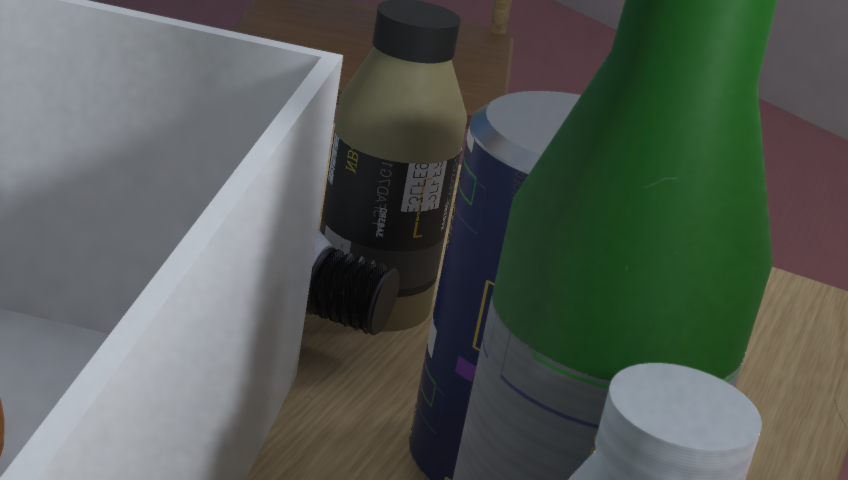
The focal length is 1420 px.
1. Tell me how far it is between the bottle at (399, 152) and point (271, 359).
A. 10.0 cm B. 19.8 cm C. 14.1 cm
A
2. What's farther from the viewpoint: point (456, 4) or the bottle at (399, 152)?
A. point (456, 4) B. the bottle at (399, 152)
A
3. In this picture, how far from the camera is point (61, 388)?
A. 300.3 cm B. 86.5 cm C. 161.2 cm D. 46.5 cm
D
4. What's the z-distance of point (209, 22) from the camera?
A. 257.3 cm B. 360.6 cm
B
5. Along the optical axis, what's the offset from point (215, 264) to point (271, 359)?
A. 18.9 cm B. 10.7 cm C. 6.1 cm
B
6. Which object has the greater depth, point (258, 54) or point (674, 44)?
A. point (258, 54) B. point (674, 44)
A
